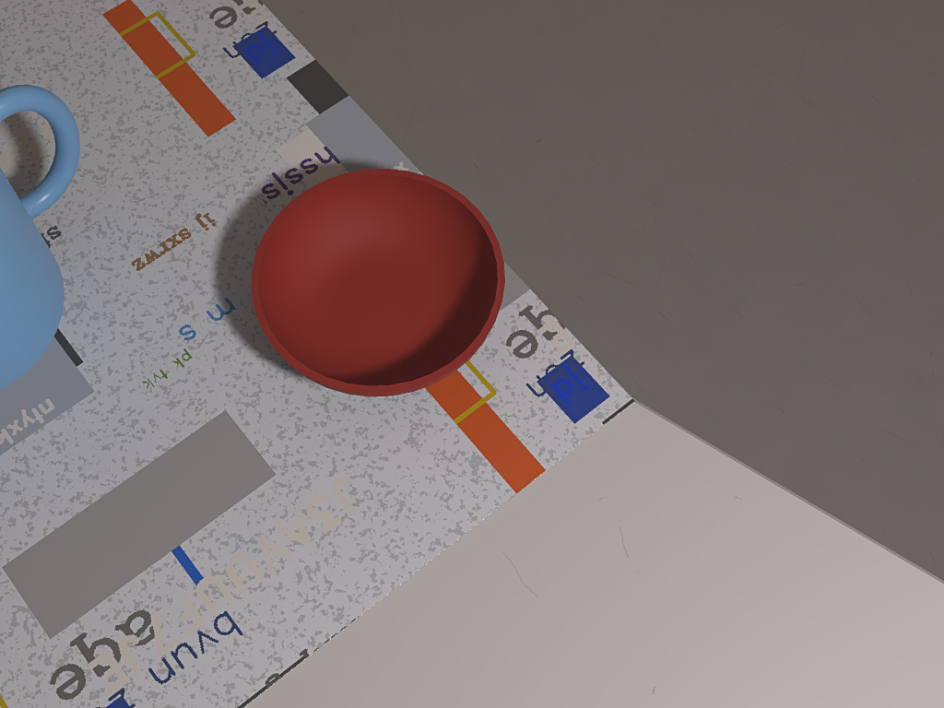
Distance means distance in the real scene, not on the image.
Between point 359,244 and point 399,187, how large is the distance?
3.1 cm

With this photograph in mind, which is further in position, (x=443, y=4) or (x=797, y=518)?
(x=443, y=4)

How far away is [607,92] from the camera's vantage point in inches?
67.66

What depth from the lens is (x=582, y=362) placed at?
1.726ft

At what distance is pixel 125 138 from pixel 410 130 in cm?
114.0

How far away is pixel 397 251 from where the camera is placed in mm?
543

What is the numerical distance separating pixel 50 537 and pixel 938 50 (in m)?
1.58

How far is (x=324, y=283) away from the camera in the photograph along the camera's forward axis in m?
0.54

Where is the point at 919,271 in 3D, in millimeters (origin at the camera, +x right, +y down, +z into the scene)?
(570, -105, 1605)

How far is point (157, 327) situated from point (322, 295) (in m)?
0.07

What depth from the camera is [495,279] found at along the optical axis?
20.16 inches

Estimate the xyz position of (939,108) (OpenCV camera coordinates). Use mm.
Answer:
(635, -334, 1711)

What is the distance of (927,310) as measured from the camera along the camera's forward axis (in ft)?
5.19

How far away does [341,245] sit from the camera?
541mm

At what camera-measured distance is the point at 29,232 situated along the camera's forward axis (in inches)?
19.53

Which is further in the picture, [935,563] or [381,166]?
[935,563]

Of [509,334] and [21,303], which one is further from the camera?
[509,334]
